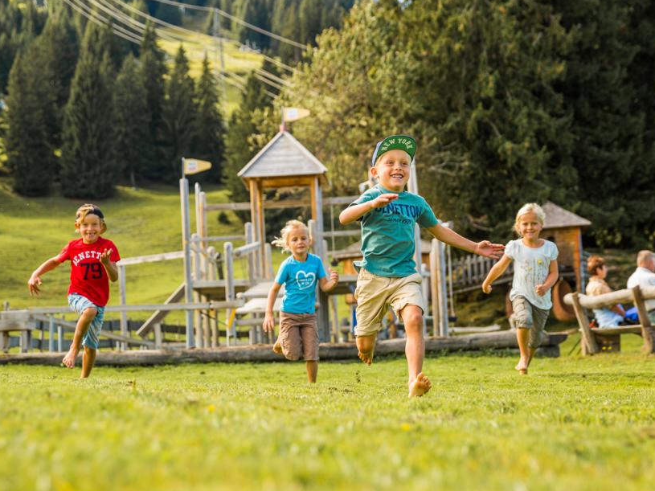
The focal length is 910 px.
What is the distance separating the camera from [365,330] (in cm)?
857

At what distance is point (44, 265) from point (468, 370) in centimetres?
661

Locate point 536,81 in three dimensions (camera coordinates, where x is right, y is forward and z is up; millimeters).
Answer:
(7970, 34440, 6256)

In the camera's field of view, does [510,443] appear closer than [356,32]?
Yes

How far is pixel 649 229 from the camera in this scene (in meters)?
38.2

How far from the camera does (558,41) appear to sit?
34.4 metres

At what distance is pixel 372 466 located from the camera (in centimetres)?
359

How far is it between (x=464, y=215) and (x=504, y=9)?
777 centimetres

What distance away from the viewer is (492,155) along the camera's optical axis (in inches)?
1329

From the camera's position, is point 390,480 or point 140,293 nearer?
point 390,480

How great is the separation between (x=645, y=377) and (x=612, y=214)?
23.5m

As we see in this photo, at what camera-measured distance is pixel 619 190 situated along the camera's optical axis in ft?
121

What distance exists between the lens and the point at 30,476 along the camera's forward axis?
316 centimetres

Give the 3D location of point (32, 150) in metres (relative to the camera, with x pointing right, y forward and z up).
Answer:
(-24.23, 76.18, 7.79)

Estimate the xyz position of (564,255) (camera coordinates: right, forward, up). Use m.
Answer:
(7.85, 29.80, -0.35)

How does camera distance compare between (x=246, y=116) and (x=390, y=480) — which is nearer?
(x=390, y=480)

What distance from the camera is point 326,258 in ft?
68.0

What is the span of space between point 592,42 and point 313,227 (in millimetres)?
20612

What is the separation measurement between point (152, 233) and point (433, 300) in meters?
48.3

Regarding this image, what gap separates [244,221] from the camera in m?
68.3

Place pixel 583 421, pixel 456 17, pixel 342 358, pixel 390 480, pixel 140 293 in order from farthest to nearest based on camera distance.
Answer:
pixel 140 293, pixel 456 17, pixel 342 358, pixel 583 421, pixel 390 480

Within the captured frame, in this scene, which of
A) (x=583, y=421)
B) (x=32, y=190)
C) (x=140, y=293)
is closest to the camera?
(x=583, y=421)

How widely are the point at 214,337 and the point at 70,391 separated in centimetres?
1284
